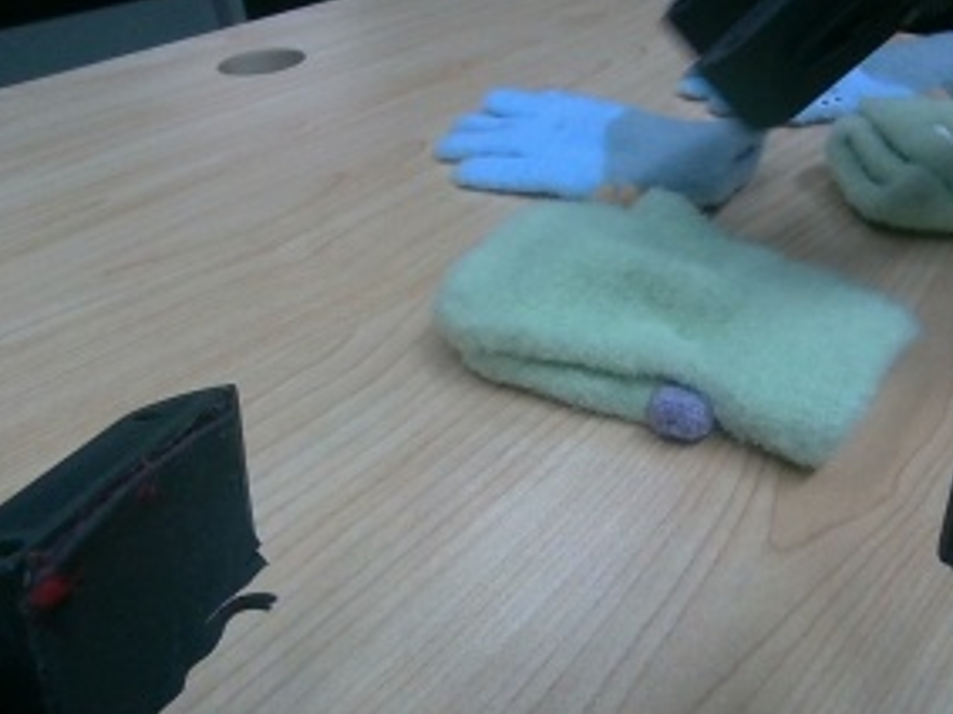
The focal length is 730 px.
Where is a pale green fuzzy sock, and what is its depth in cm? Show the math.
Pixel: (611, 301)
Edge pixels: (473, 253), (881, 379)
Size in the image = sqrt((881 - 473)**2 + (379 - 253)**2) = 427 px
Actual size ~ 10.7 cm
Depth = focal length * actual size / size in the image = 730 * 10.7 / 427 = 18.3 cm
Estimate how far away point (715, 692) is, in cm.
12.9
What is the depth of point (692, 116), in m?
0.33
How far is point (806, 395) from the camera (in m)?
0.16
